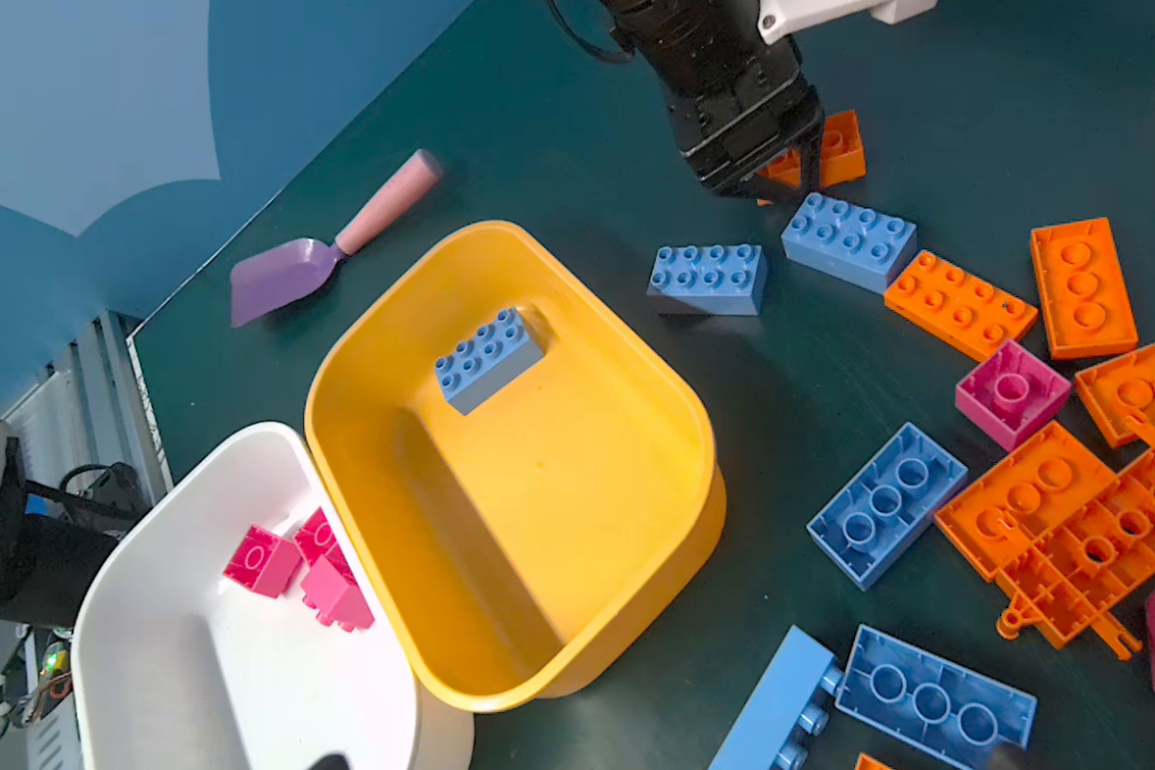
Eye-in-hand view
**Question:** Drawing a vertical divider line midway between the pink trowel and the blue brick near <875, 518>, which side of it is the pink trowel on, left or right?
**Answer:** Left

**Question:** If columns are counted from the image's right edge, is the pink trowel's column number minus the blue brick near <875, 518>'s negative or positive?
**Answer:** Positive

**Question:** In a re-render with exponential distance fog, which would show weaker contrast, the pink trowel or the blue brick near <875, 518>?
**Answer:** The pink trowel

**Question:** Would an on-camera flash light the pink trowel less strongly than the blue brick near <875, 518>?
**Answer:** Yes

**Question:** Turn the image upside down: which of the blue brick near <875, 518> or the pink trowel would now appear higher?
**Answer:** The blue brick

